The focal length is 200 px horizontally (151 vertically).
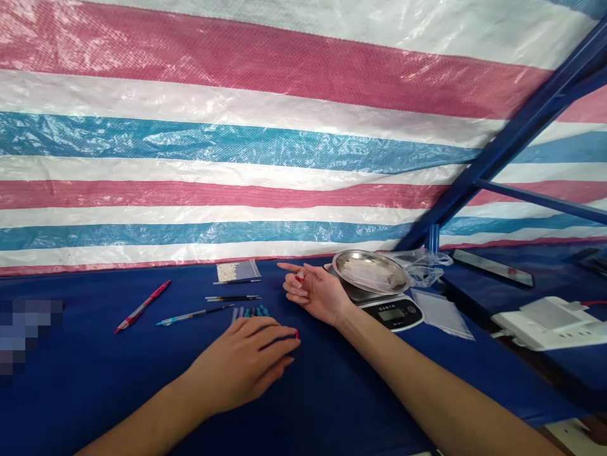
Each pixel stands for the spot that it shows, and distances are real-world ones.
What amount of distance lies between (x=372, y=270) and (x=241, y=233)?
1.063ft

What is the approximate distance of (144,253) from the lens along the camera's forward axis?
40.8 cm

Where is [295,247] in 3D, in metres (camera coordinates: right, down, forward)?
(-0.024, 0.070, 0.541)

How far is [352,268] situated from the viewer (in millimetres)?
490

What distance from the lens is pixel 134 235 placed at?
38.0 centimetres

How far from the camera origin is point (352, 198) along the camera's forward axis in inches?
19.27

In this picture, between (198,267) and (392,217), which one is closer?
(198,267)

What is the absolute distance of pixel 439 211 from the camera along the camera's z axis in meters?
0.540

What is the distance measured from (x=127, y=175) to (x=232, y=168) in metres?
0.198

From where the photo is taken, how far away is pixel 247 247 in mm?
500

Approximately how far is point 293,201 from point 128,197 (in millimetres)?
345

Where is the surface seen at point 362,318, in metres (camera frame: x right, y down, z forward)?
(0.091, 0.193, 0.352)

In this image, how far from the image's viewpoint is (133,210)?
34.9 cm

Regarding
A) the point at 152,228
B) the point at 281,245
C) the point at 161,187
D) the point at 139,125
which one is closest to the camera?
the point at 139,125

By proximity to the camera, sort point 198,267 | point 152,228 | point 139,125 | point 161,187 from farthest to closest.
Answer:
point 198,267
point 152,228
point 161,187
point 139,125

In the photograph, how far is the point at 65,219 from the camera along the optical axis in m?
0.308

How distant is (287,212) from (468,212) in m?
0.512

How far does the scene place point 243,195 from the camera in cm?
39.7

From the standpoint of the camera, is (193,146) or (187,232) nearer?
(193,146)

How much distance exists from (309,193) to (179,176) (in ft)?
0.858

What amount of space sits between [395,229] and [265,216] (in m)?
0.328

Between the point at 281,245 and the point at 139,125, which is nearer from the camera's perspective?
the point at 139,125

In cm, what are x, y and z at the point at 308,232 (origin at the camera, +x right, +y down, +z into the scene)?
(0.9, 1.6, 53.0)
